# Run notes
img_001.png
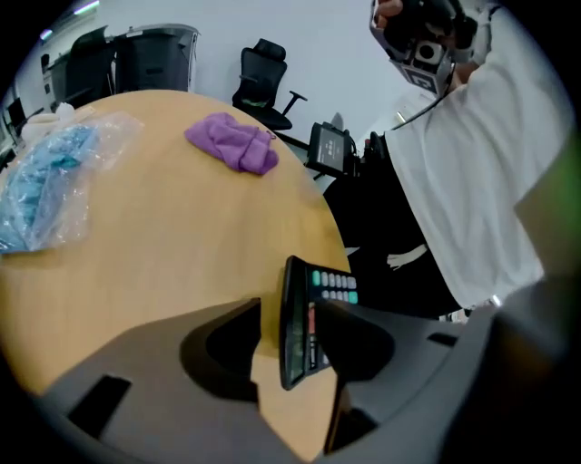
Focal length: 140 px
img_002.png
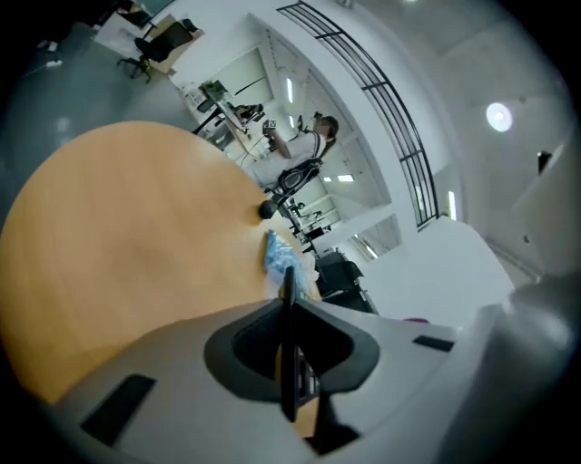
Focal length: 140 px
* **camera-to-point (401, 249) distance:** 2.29 m
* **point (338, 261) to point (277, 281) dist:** 1.59 m
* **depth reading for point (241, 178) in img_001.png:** 0.20 m
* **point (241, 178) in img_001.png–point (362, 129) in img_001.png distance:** 2.33 m
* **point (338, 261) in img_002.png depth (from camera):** 1.76 m
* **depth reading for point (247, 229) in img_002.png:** 0.40 m
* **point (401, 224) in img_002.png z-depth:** 2.26 m
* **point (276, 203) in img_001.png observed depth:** 0.22 m
